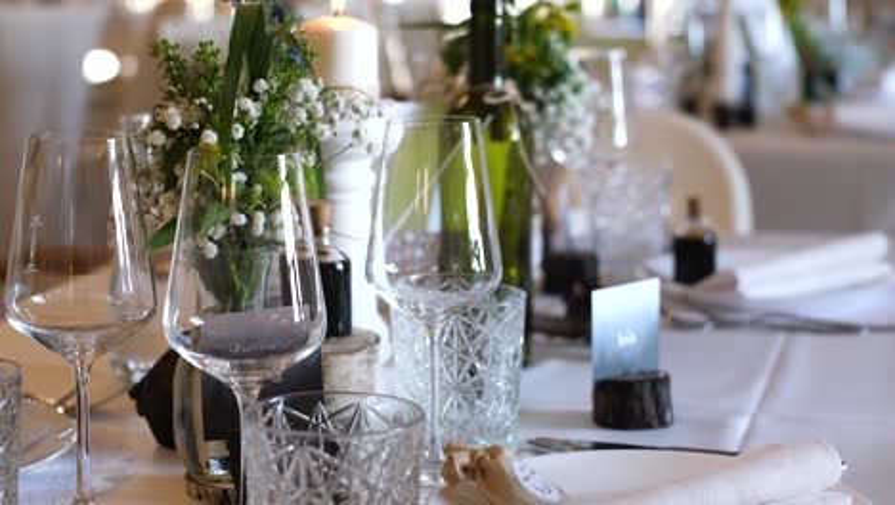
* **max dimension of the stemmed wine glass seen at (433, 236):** 0.2 meters.
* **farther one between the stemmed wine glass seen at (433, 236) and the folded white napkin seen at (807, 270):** The folded white napkin.
